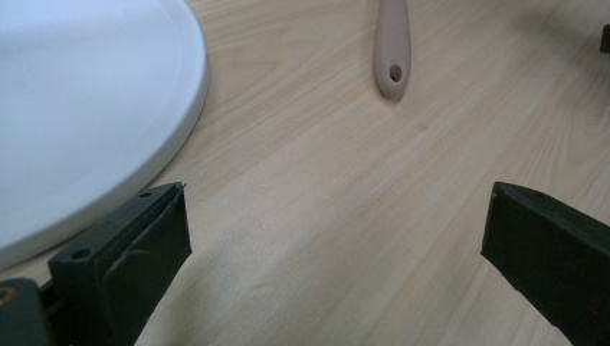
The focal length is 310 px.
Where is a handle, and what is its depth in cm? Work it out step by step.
Position in the image: (393, 35)
Endpoints: (374, 49), (410, 49)
Size in pixels = 410 - 374 = 36 px
Real size ≈ 2.3 cm
Depth = focal length * real size / size in pixels = 310 * 2.3 / 36 = 19.8 cm
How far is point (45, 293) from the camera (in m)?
0.053
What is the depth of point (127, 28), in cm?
15.9
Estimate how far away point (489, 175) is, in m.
0.168
